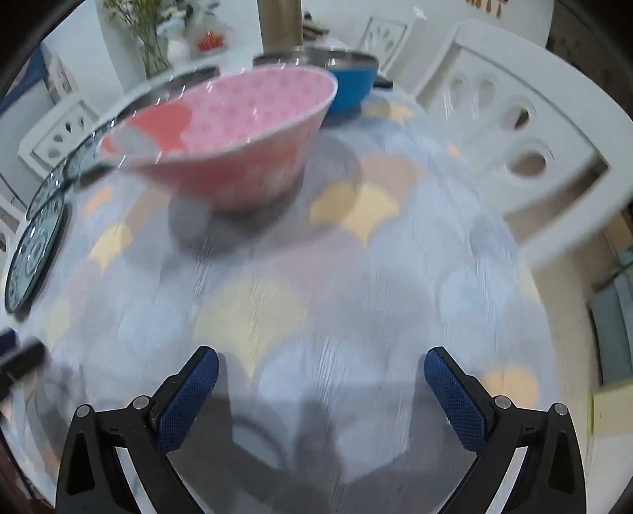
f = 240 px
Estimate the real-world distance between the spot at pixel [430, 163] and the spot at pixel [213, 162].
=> About 0.157m
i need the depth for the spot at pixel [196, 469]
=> About 0.072m
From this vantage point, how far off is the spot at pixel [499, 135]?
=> About 0.188m
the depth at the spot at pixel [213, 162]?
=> About 0.084m
